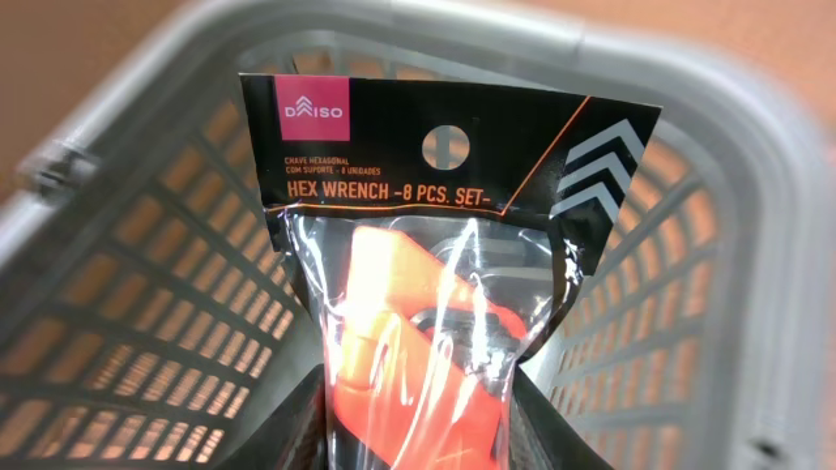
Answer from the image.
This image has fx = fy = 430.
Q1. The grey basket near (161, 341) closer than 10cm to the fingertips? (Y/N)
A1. N

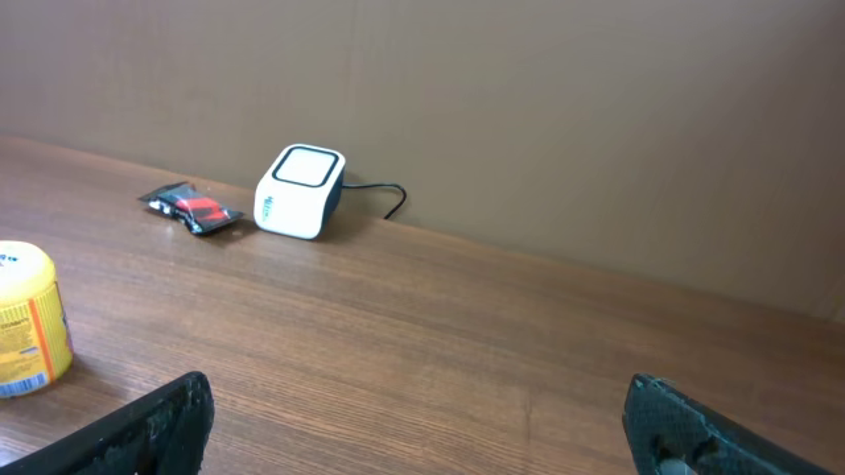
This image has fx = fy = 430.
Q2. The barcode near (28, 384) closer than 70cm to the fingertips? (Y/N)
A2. Y

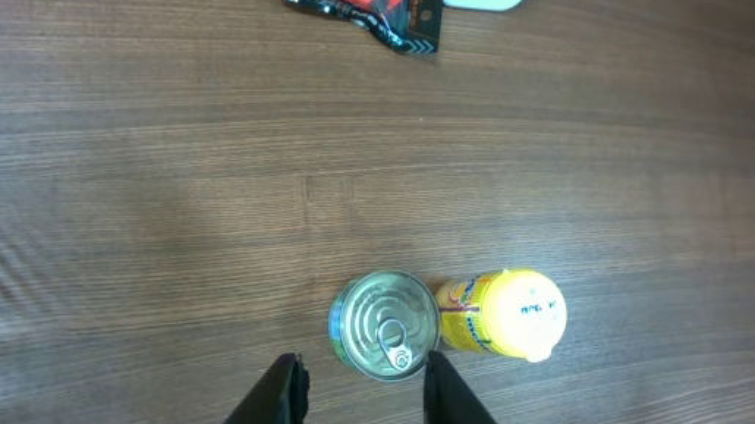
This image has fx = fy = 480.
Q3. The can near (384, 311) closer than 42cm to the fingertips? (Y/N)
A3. Y

